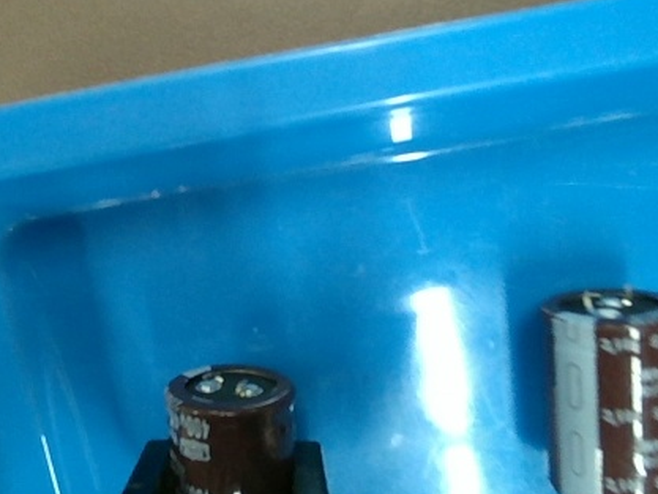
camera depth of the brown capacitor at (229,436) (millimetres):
130
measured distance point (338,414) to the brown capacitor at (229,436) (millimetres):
40
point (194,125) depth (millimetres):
121
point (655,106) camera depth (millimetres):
151
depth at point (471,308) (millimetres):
159
